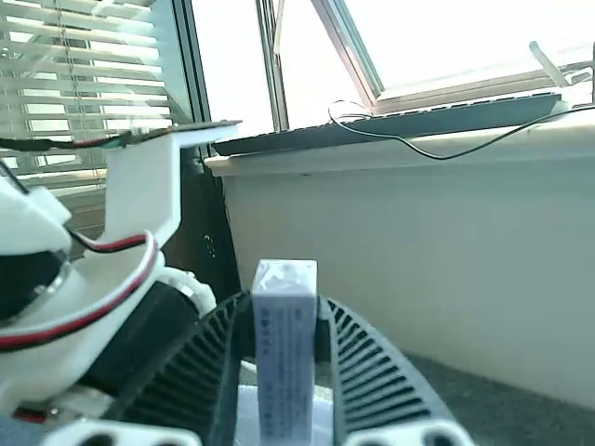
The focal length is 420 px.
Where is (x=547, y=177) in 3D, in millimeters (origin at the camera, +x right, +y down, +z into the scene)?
(207, -40, 366)

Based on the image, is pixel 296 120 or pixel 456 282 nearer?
pixel 456 282

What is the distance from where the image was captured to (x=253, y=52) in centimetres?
75.2

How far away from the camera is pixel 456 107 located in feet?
1.281

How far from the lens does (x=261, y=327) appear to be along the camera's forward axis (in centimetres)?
12.0

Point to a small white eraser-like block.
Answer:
(284,362)

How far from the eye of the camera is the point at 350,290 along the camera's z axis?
1.877ft

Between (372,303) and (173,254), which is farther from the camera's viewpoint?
(173,254)

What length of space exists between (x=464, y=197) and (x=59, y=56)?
571mm

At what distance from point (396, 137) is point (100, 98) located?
18.28 inches

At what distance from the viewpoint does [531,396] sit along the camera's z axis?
42.4 centimetres

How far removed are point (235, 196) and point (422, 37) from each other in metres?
0.469

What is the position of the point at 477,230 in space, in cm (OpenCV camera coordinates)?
(17.0, 0.8, 42.5)

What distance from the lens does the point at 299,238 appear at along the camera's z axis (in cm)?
62.0

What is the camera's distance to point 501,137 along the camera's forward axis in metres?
0.357

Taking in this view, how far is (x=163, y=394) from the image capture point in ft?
0.274

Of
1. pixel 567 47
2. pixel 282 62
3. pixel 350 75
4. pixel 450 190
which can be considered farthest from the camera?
pixel 350 75

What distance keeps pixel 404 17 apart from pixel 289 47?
225 mm
